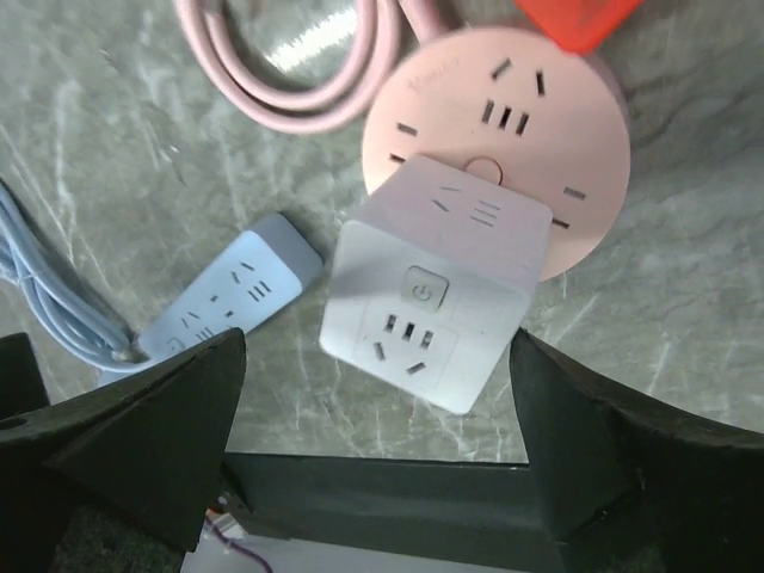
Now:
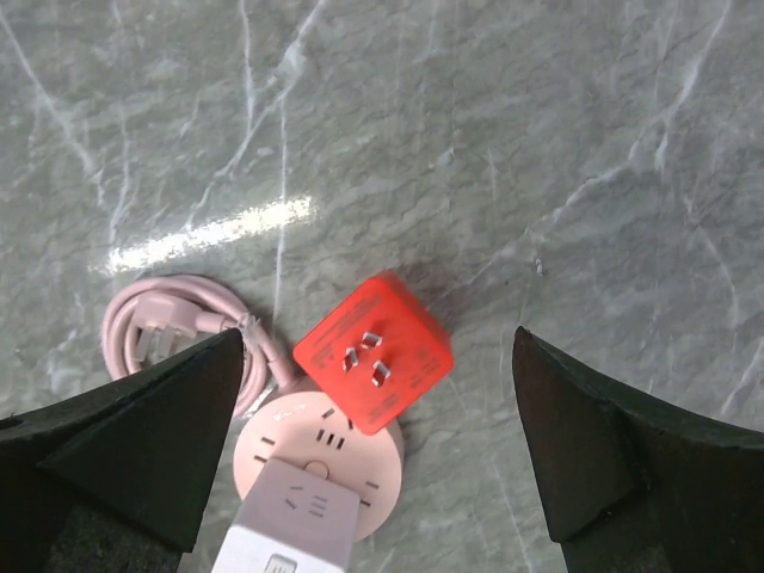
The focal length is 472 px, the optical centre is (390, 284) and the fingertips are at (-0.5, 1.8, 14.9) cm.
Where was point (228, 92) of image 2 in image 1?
out of view
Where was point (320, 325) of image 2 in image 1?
out of view
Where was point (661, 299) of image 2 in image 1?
out of view
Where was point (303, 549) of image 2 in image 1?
[458, 260]
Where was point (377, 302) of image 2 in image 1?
out of view
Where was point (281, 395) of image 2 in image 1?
[423, 48]
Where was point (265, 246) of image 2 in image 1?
out of view
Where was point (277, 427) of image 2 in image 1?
[420, 105]
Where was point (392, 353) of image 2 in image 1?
out of view
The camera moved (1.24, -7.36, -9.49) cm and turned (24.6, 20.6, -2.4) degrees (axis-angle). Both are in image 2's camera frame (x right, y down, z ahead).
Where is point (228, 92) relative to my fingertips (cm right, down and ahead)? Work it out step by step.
Same point in image 1: out of view, so can't triangulate
Depth ≈ 27.2 cm
Right of the camera ≈ -9.4 cm
Down from the camera ≈ -11.2 cm
Offset = (right, down, depth) - fingertips = (-9.4, -11.2, 27.2) - (-0.5, 1.8, 14.9) = (-8.9, -13.0, 12.3) cm
Would the fingertips close on that exact spot? no
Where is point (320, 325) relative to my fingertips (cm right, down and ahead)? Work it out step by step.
Same point in image 1: out of view, so can't triangulate
Depth ≈ 23.0 cm
Right of the camera = (x - centre x) · depth / focal length = (320 - 390) · 23.0 / 472 = -3.4 cm
Down from the camera = (y - centre y) · depth / focal length = (325 - 284) · 23.0 / 472 = 2.0 cm
Offset = (right, down, depth) - fingertips = (-3.4, 2.0, 23.0) - (-0.5, 1.8, 14.9) = (-2.9, 0.2, 8.1) cm
Would the fingertips close on that exact spot? no
